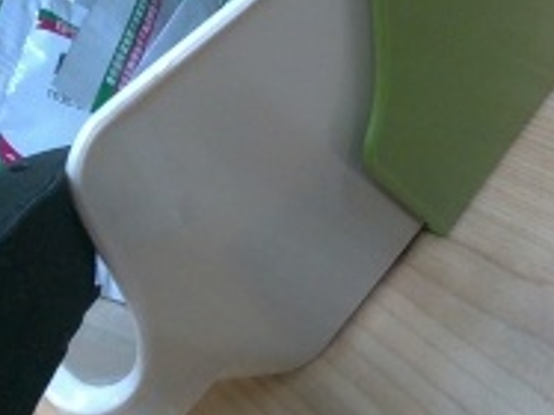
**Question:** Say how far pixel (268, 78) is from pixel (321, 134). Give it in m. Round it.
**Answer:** 0.02 m

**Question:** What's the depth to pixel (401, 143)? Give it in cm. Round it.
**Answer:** 14 cm

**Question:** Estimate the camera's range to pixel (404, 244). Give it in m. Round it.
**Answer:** 0.19 m

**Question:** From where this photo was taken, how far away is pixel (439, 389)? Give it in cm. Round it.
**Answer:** 17 cm

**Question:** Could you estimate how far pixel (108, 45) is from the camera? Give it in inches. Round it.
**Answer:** 7 in

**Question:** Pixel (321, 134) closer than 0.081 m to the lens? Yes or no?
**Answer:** No

